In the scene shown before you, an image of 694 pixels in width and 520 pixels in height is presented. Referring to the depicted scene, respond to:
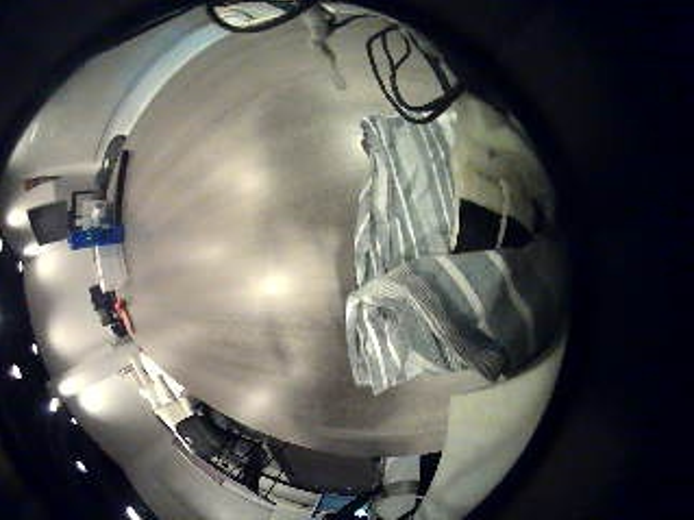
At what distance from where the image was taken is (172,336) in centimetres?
20.9

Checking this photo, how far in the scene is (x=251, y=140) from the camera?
16.3cm

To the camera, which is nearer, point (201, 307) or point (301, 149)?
point (301, 149)

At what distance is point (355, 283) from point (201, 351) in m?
0.330

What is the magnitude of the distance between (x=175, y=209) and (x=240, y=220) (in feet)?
0.565

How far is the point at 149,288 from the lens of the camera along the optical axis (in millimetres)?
206

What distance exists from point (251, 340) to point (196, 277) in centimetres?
14.3

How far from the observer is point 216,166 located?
169 mm

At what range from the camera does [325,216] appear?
0.166m

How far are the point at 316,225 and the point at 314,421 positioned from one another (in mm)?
300

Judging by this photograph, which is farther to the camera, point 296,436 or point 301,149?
point 296,436

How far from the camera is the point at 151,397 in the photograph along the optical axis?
541 mm

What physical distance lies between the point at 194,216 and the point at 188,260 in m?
0.078

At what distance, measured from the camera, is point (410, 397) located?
0.572 feet

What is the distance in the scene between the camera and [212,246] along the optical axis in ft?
0.587

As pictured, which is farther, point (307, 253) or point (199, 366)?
point (199, 366)

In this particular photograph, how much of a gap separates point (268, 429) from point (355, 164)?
482mm

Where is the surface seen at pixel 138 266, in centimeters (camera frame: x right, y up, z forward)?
(-57.6, 1.4, 20.7)

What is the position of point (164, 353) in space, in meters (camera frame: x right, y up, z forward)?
(-0.535, -0.283, 0.225)

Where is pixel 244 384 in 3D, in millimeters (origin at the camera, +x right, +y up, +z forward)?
(-164, -223, 195)

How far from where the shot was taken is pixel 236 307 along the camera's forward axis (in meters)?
0.183
